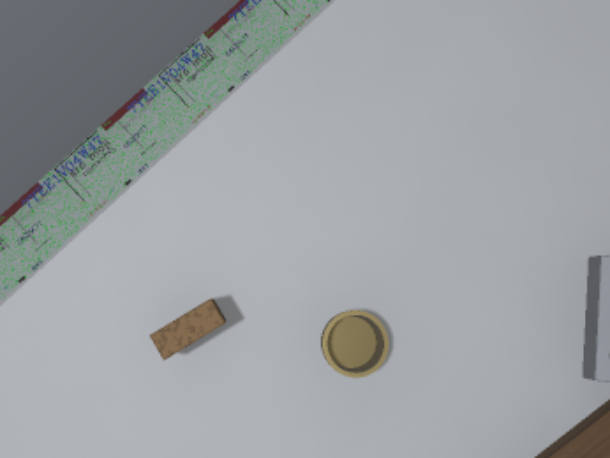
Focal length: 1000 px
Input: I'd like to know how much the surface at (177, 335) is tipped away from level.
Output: 0°
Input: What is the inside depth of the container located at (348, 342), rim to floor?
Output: 2cm
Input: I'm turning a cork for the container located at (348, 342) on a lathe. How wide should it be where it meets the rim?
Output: 3cm
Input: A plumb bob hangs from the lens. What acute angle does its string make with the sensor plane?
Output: 84°
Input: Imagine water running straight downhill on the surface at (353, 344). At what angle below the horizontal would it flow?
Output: 0°
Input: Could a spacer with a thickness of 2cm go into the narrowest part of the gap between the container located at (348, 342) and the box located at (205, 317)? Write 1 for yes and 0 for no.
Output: 1
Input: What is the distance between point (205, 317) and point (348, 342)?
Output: 9cm
